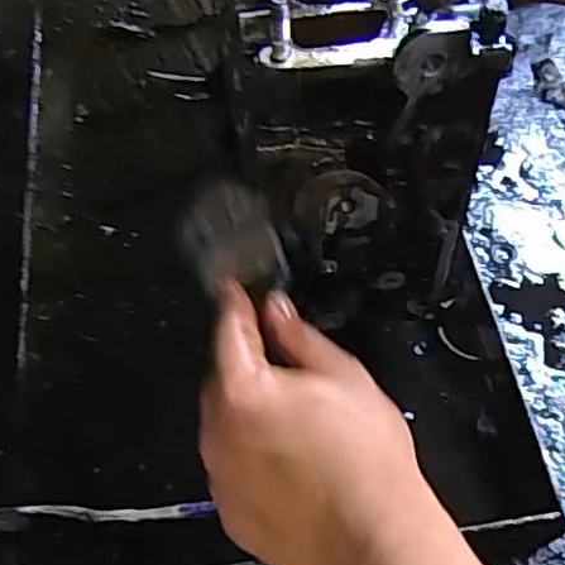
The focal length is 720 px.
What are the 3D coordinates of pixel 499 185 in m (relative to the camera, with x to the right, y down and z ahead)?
(0.194, -0.087, 0.644)

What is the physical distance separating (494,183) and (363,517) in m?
0.442

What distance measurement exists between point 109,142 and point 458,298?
0.352 meters

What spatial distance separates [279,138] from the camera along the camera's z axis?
0.368 meters

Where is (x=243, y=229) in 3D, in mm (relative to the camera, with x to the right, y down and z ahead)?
(-21, -29, 393)

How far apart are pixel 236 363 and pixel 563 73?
21.97 inches

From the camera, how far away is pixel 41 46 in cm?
74.7

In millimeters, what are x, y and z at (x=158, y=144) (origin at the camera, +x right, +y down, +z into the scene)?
(-116, -129, 673)

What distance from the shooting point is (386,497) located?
27.4cm

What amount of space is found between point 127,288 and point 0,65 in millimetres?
326

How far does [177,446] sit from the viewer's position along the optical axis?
0.501m

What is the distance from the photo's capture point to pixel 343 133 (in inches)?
14.59

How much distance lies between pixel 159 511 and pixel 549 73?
554mm

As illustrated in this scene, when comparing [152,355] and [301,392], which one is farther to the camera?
[152,355]

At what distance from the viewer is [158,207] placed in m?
0.625

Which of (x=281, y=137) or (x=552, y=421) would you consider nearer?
(x=281, y=137)

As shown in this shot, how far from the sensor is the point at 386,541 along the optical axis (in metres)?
0.263

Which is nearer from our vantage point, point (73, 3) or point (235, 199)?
point (235, 199)

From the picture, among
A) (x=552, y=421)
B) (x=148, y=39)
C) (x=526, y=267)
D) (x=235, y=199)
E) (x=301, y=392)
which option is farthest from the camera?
(x=148, y=39)

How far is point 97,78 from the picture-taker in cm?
71.8

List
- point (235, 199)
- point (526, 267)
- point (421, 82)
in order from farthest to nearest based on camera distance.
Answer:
point (526, 267)
point (235, 199)
point (421, 82)

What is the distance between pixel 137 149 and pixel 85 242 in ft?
0.373

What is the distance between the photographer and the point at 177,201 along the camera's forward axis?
62.9 cm
